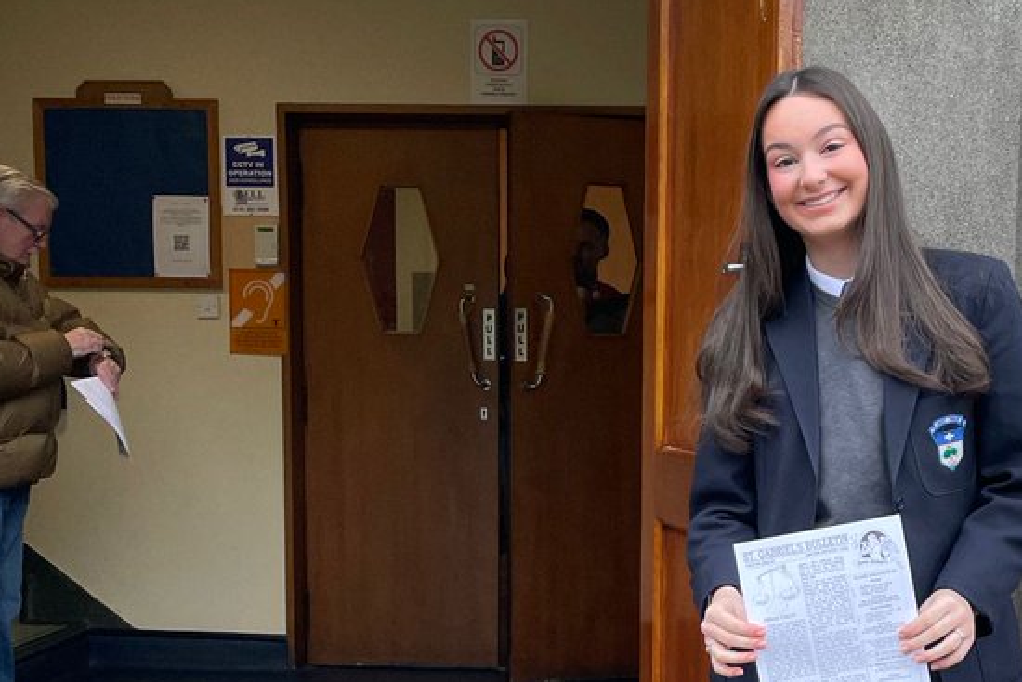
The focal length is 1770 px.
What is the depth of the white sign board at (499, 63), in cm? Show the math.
Edges: (499, 20), (499, 104)
Real span ≈ 33.8 cm
Span in the image = 104 - 20 = 84 px
Distance = focal length * real span / span in the image = 1770 * 33.8 / 84 = 712.2 cm
